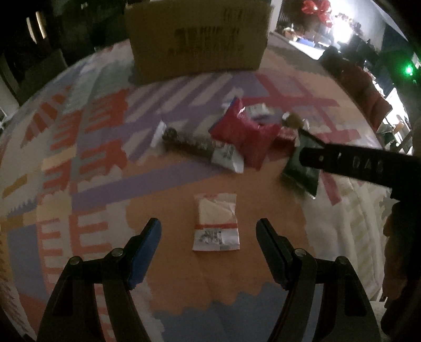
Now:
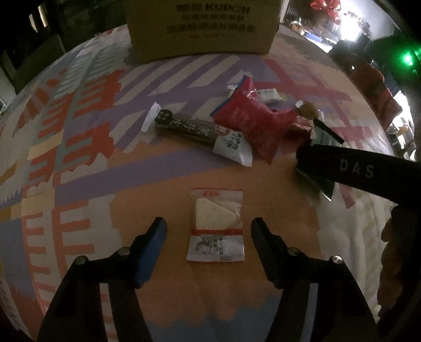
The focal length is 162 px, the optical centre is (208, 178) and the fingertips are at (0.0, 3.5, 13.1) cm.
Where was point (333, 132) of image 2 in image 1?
[317, 138]
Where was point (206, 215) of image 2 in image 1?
[208, 213]
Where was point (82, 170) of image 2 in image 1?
[98, 179]
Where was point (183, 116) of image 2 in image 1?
[185, 133]
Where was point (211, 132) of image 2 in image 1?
[209, 147]
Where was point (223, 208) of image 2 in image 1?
[221, 207]
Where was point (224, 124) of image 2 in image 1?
[219, 139]
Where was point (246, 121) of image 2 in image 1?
[237, 136]
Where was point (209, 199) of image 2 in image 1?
[209, 200]
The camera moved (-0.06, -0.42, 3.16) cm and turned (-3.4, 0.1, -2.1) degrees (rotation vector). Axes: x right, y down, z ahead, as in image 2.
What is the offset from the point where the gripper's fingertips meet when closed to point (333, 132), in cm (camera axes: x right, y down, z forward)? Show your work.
Same point in image 1: (317, 138)
Lens distortion: too large to triangulate
Depth by eye ~ 15.4 cm
Right of the camera ~ 15.9 cm
Down from the camera ~ -5.9 cm
From the fingertips = (right, down, depth) - fingertips = (15.9, -5.9, 15.4) - (0.0, 3.5, 13.1) = (15.9, -9.4, 2.3) cm
Would closing now pinch that exact spot? no
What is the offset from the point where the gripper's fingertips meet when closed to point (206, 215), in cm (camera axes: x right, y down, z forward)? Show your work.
Same point in image 1: (208, 213)
Lens distortion: small
With the camera's turn undone = (208, 213) rotated by (3.4, -0.1, 2.1) degrees = (207, 203)
Parallax in y = 203 - 215 = -12 px
Pixels from centre = 203 - 178 = 25 px
Depth = (focal length * move down - pixels from centre * move ahead) / parallax = (162 * (-0.42) - 25 * 3.16) / (-12) = (-68.04 - 79) / (-12) = -147.04 / (-12) = 12.3 cm
Right of the camera = (x - centre x) * depth / focal length = (206 - 208) * 12.3 / 162 = -0.2 cm
Down from the camera = (y - centre y) * depth / focal length = (215 - 178) * 12.3 / 162 = 2.8 cm
From the fingertips = (right, down, depth) - fingertips = (-0.2, 2.8, 12.3) - (0.0, 3.5, 13.1) = (-0.2, -0.7, -0.8) cm
Would closing now pinch that exact spot? yes
